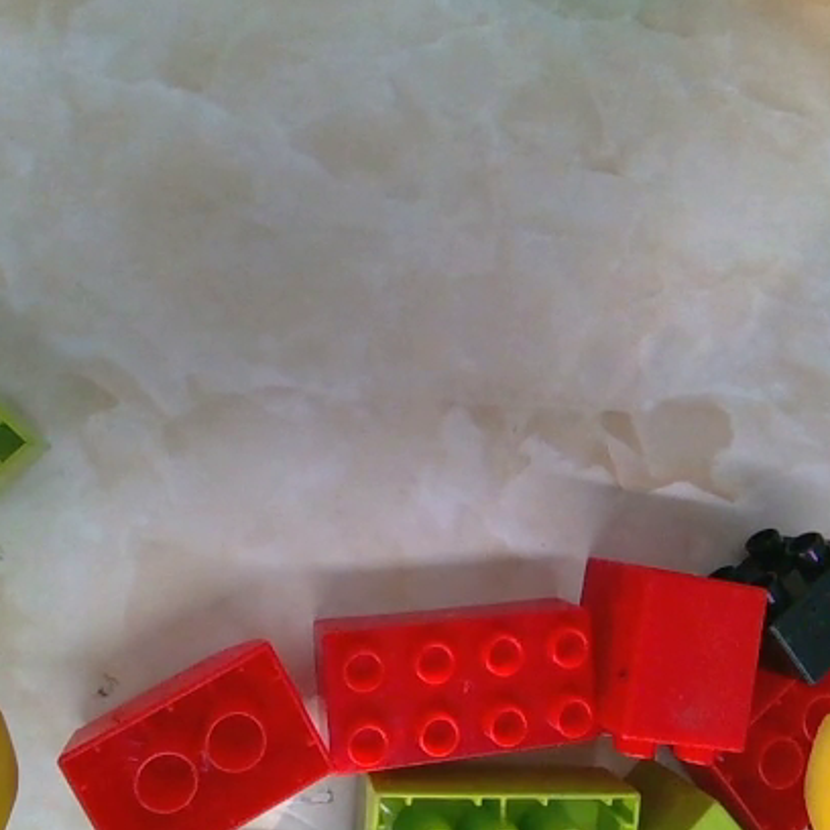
Prompt: Suppose a gust pushed the shorter red brick at (194,755) rightward in the camera's view. Would that bring it nearer to the long red brick at (458,680) side to side?
Response: Yes.

Prompt: If a robot told to pick up whichever of the long red brick at (458,680) or the small black brick at (814,599) is on the right grabbed the wrong one, which did it grab?
Response: The long red brick.

Prompt: Would the claim 'the small black brick at (814,599) sits to the left of the shorter red brick at (194,755) from the camera's view' be accurate?
Response: No.

Prompt: If you crop this photo from the bottom edge upward, is the shorter red brick at (194,755) the last of the two to be cut away, compared with the small black brick at (814,599)?
Response: No.

